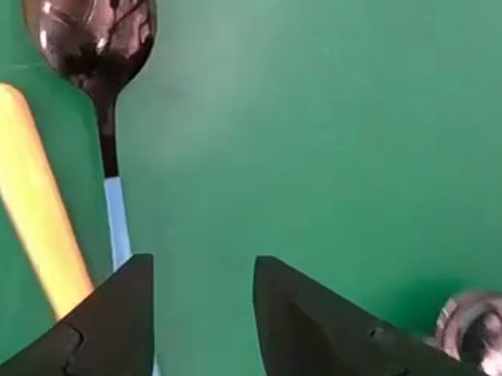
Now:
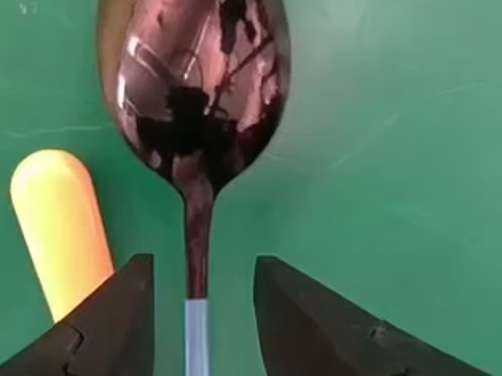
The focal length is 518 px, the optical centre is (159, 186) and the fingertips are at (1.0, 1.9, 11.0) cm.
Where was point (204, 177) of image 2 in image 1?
[106, 89]
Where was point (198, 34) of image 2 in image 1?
out of view
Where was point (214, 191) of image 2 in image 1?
[113, 97]
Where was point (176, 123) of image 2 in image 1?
[84, 56]
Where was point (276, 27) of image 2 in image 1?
out of view
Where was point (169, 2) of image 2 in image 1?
out of view
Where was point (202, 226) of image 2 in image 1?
[109, 121]
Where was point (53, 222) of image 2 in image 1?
[1, 133]
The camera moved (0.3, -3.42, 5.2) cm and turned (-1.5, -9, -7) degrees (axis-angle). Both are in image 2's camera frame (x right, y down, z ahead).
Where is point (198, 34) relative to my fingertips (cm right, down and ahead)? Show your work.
Match in image 1: out of view, so can't triangulate
Depth ≈ 9.8 cm
Right of the camera = (x - centre x) * depth / focal length = (198 - 159) * 9.8 / 518 = 0.7 cm
Down from the camera = (y - centre y) * depth / focal length = (34 - 186) * 9.8 / 518 = -2.9 cm
Offset = (right, down, depth) - fingertips = (0.7, -2.9, 9.8) - (1.0, 1.9, 11.0) = (-0.3, -4.8, -1.2) cm
Between the fingers? no
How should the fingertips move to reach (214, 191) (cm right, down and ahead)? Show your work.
Match in image 1: (113, 97)
Lens distortion: small
Without the rotation = (113, 97) rotated by (1.5, 9, 7) degrees = (206, 83)
Disparity in y = 83 - 191 = -108 px
Pixels from centre = 83 - 186 = -103 px
Depth = (focal length * move down - pixels from centre * move ahead) / disparity = (518 * (-3.42) - (-103) * 5.2) / (-108) = (-1771.56 - (-535.6)) / (-108) = -1235.96 / (-108) = 11.4 cm
Right of the camera = (x - centre x) * depth / focal length = (214 - 159) * 11.4 / 518 = 1.2 cm
Down from the camera = (y - centre y) * depth / focal length = (191 - 186) * 11.4 / 518 = 0.1 cm
Offset = (right, down, depth) - fingertips = (1.2, 0.1, 11.4) - (1.0, 1.9, 11.0) = (0.2, -1.8, 0.4) cm
Between the fingers? maybe
